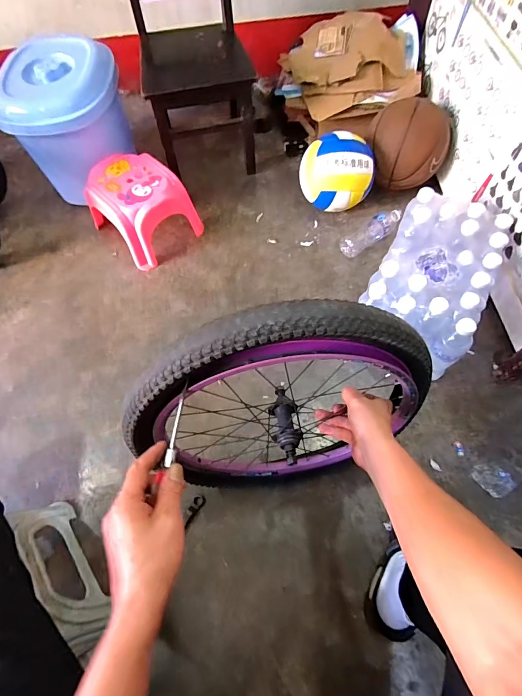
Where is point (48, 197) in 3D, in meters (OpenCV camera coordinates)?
(-0.695, -0.492, 1.246)

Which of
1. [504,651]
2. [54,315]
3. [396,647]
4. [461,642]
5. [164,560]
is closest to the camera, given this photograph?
[504,651]

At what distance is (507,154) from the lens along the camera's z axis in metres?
0.866

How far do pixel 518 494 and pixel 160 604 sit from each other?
77.3 cm

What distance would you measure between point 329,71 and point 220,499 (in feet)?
4.047

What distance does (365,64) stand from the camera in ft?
3.724

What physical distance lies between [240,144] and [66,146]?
1.837 ft

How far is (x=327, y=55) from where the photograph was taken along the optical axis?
1.143 metres

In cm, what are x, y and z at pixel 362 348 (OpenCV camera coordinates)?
(12.8, 0.1, 48.0)

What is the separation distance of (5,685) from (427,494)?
20.28 inches

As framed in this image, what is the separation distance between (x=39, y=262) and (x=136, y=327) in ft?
1.321

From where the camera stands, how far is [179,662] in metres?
0.681

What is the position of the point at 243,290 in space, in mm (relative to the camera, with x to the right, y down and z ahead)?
(-47, -157, 1044)

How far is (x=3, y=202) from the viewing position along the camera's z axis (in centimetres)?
122.9

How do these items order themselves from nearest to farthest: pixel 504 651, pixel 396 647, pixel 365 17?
1. pixel 504 651
2. pixel 396 647
3. pixel 365 17

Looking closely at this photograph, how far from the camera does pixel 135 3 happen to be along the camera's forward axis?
1.016m

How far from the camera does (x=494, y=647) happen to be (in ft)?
0.837

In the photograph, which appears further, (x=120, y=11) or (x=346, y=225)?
(x=120, y=11)

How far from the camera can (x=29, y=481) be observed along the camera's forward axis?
85.3 cm

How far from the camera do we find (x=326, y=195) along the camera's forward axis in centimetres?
105.2

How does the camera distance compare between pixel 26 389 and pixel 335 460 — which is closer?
pixel 335 460

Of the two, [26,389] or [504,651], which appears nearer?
[504,651]

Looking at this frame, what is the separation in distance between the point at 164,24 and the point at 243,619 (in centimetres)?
170.4
